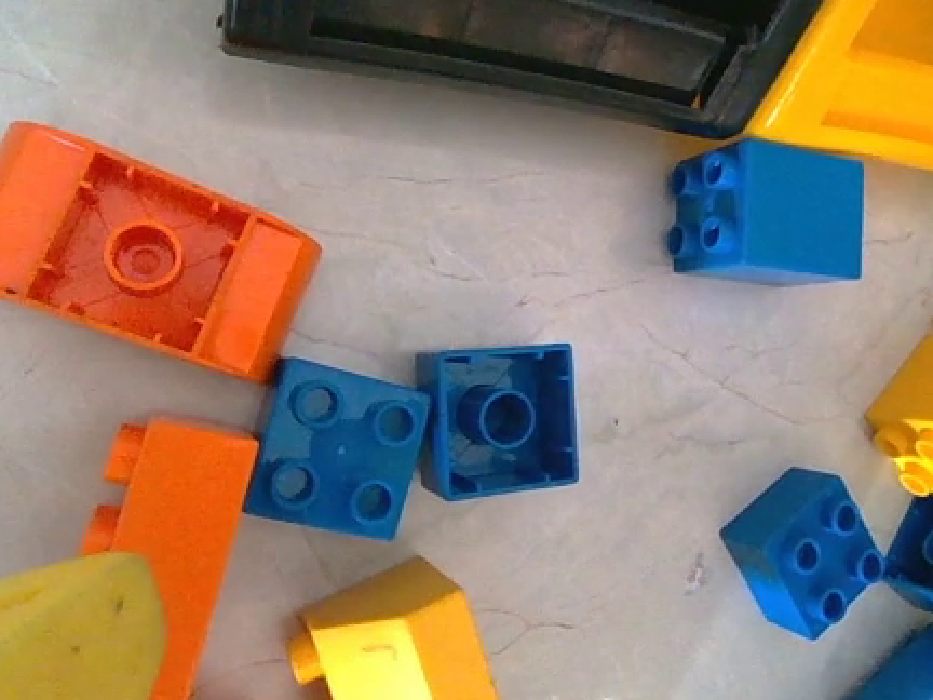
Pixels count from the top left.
> Suppose the robot picks up the small yellow brick at column 385, row 660, then the lone blue brick at column 769, row 214. Which way does its hand move between the picks, left or right?
right
> In a horizontally mirrored copy of this shot, the small yellow brick at column 385, row 660 sits on which side of the lone blue brick at column 769, row 214, left or right?
right
